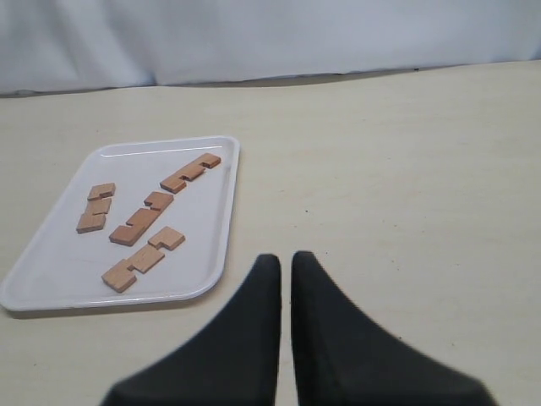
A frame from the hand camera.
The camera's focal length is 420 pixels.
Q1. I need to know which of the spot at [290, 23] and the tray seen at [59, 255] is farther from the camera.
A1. the spot at [290, 23]

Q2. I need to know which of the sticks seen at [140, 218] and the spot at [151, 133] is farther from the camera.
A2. the spot at [151, 133]

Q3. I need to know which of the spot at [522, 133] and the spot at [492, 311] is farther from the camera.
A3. the spot at [522, 133]

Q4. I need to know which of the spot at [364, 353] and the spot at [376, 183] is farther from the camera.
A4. the spot at [376, 183]

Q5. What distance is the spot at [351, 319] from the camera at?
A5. about 7.9 centimetres

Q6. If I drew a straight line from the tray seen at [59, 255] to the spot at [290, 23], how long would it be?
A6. about 44.3 centimetres

